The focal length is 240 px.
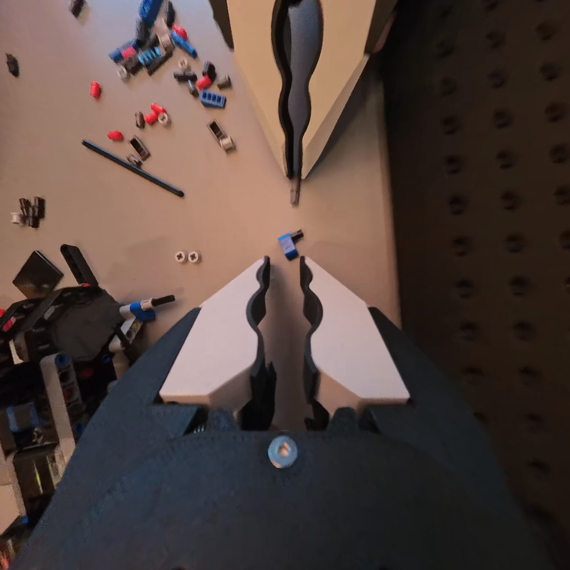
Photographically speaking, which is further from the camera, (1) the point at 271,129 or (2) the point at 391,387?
(1) the point at 271,129

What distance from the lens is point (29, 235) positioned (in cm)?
19.2

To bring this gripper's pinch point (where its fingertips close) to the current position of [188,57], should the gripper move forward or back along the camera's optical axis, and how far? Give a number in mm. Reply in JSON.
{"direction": "forward", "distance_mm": 26}

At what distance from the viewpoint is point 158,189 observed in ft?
0.576

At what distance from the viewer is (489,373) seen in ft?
0.388

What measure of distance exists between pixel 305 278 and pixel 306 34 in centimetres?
17.3

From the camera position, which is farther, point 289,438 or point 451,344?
point 451,344

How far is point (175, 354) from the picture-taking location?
0.075m

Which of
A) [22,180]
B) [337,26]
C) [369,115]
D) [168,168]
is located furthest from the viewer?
[22,180]

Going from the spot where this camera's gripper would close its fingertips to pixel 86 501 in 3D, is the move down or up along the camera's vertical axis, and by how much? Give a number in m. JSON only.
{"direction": "down", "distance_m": 0.057}

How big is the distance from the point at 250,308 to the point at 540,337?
13.9 cm

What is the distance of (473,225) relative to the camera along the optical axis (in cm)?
12.3

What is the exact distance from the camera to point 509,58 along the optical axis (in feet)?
0.407

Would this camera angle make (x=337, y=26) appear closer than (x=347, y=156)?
Yes

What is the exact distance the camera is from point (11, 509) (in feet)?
0.595

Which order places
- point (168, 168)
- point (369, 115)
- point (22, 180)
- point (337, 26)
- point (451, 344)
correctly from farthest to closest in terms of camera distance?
point (22, 180) → point (168, 168) → point (369, 115) → point (451, 344) → point (337, 26)

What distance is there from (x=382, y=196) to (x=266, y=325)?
11.1 cm

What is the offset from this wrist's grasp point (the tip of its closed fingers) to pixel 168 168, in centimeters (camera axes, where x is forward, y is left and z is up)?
(2.4, 8.5, 7.0)

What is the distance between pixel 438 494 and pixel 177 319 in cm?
16.3

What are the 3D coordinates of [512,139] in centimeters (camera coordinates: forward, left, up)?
(12.2, -11.6, 7.4)

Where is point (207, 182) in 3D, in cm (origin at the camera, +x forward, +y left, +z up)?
(17.0, 5.5, 7.3)

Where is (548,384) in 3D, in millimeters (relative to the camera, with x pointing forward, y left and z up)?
(114, -125, -47)

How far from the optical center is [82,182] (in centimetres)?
18.7

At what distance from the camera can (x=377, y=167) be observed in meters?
0.152

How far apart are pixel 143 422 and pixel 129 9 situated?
0.966 ft

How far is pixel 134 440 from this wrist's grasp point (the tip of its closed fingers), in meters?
0.115

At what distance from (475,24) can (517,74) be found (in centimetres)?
3.6
